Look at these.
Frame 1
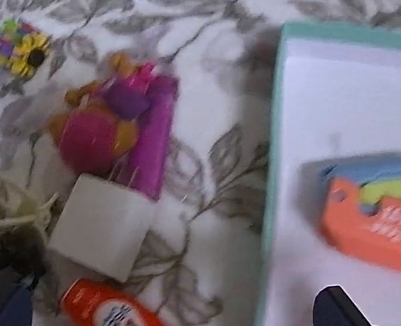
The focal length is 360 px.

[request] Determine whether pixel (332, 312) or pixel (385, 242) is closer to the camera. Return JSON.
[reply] {"result": "pixel (332, 312)"}
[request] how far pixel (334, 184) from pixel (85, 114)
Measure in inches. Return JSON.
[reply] {"result_in": 5}
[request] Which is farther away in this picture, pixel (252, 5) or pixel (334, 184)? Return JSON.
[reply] {"result": "pixel (252, 5)"}
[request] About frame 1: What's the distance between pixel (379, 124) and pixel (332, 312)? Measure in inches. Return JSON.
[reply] {"result_in": 5}
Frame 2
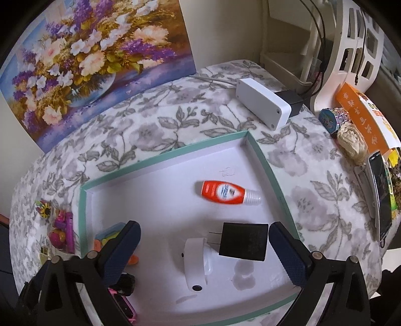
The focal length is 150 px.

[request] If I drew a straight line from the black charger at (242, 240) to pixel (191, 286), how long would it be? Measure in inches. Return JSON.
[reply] {"result_in": 3}
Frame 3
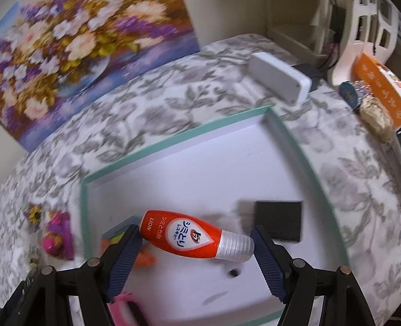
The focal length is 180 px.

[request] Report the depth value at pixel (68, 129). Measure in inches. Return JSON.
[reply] {"result_in": 13}
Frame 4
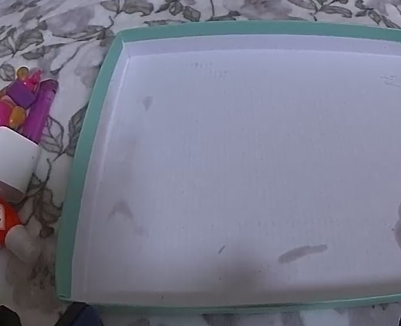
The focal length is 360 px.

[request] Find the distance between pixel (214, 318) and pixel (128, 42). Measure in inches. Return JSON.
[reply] {"result_in": 9}
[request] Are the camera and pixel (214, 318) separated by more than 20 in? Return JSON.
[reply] {"result": false}
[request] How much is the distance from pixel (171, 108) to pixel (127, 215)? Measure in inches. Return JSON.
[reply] {"result_in": 4}
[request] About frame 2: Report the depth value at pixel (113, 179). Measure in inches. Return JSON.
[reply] {"result_in": 8}
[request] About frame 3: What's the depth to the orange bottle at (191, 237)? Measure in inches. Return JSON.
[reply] {"result_in": 4}
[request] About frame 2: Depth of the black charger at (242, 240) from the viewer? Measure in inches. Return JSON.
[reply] {"result_in": 6}
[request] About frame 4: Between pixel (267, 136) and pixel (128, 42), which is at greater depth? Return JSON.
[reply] {"result": "pixel (128, 42)"}
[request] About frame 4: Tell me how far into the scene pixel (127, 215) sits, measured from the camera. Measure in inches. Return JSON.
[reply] {"result_in": 9}
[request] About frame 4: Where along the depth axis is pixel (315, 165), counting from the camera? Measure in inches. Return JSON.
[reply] {"result_in": 9}
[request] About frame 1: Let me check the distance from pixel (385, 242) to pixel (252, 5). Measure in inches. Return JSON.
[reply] {"result_in": 7}
